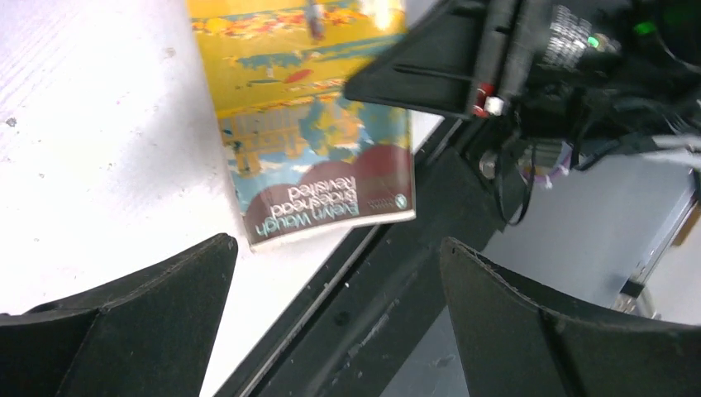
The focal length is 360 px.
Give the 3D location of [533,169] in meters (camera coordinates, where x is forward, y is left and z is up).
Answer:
(0.425, -0.221, 0.039)

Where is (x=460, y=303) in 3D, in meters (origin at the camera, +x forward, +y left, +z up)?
(0.122, -0.038, -0.034)

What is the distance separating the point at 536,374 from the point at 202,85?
0.798 ft

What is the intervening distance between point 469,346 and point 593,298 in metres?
0.63

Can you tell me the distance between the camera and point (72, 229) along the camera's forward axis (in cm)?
22.3

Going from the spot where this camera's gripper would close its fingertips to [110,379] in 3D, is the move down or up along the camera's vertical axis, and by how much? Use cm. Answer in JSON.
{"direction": "down", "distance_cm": 1.9}

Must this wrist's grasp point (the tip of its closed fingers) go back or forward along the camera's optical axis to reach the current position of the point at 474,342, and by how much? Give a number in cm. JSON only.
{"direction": "back", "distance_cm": 4.2}

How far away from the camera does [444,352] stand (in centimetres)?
43.1

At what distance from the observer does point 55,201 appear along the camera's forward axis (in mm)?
215

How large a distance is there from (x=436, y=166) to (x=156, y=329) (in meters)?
0.31

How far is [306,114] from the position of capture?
0.782 feet

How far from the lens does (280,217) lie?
26.0 cm

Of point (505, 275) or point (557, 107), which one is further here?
point (557, 107)

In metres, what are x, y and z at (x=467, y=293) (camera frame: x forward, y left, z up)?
(0.114, -0.038, -0.029)

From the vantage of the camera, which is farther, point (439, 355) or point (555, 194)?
point (555, 194)

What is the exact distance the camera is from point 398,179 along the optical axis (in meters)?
0.26

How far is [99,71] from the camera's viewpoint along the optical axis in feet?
0.69

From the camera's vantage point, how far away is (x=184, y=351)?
0.10 m

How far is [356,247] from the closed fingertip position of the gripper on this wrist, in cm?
18.8

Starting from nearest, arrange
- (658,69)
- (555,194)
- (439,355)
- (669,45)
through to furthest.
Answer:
(669,45) → (658,69) → (439,355) → (555,194)

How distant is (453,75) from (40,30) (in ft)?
0.76

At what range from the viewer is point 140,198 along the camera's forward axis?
0.24 m

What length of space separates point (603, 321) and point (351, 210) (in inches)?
8.34

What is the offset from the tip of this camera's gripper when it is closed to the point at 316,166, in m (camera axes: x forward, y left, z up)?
(0.104, 0.018, 0.043)

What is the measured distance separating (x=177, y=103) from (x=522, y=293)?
0.23m

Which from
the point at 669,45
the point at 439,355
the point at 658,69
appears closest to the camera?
the point at 669,45

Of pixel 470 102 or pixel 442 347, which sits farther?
pixel 442 347
